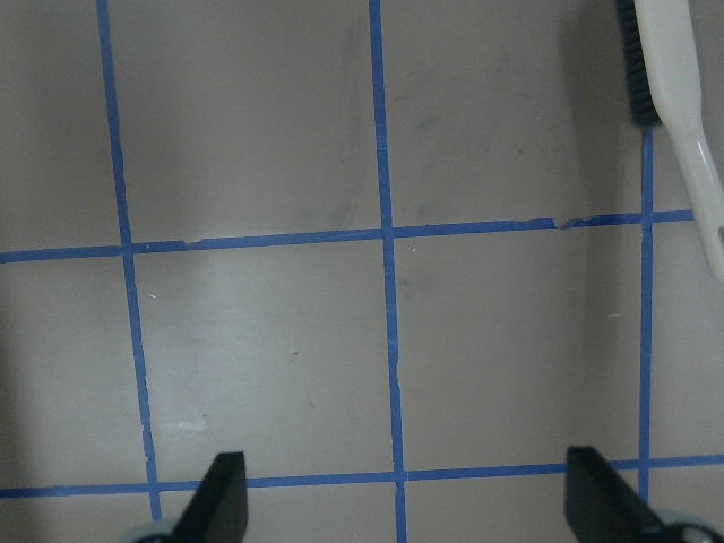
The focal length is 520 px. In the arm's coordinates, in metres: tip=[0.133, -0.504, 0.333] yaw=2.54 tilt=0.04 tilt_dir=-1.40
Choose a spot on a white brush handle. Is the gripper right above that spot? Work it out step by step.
White brush handle: pixel (664, 19)
Spot straight below the gripper: (388, 310)
Offset right in the picture: about 0.218 m
Offset up in the picture: about 0.235 m
Picture right, in the arm's axes = (cos(yaw), sin(yaw)) = (cos(2.54), sin(2.54)) = (-0.824, 0.566)
Picture up, in the arm's axes = (-sin(yaw), cos(yaw)) = (-0.566, -0.824)
Move = offset right * picture right + offset up * picture up = 0.218 * (-0.824, 0.566) + 0.235 * (-0.566, -0.824) = (-0.313, -0.070) m
Target = tip + move = (0.133, -0.504) + (-0.313, -0.070) = (-0.180, -0.574) m
Distance to move = sqrt((-0.313)^2 + (-0.070)^2) = 0.321 m
Lined up (within 0.02 m)? 0.321 >= 0.02, so no
